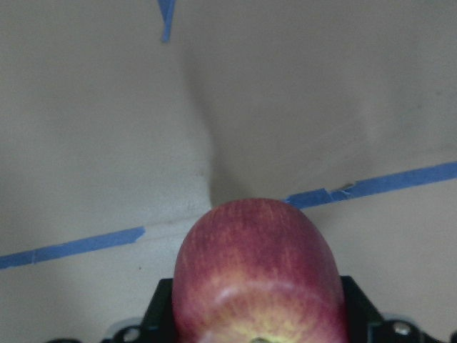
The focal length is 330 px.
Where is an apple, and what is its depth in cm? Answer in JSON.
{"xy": [255, 279], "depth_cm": 12.6}
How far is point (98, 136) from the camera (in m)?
0.195
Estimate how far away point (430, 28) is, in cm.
15.7
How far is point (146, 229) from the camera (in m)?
0.216
